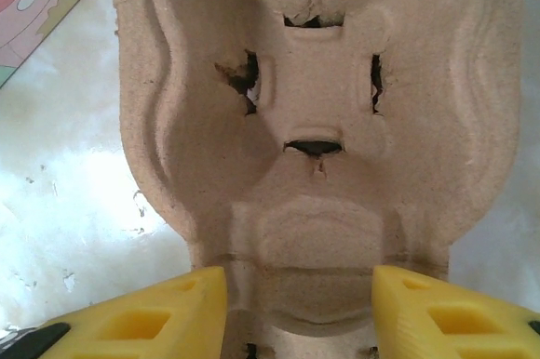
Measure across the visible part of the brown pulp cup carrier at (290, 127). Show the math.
Physical size ≈ 9.8 cm
Endpoints: (121, 127), (517, 127)
Size in the image = 517 - 121 = 396 px
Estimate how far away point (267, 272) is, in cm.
9.2
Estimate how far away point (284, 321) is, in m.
0.093
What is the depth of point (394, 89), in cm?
11.7
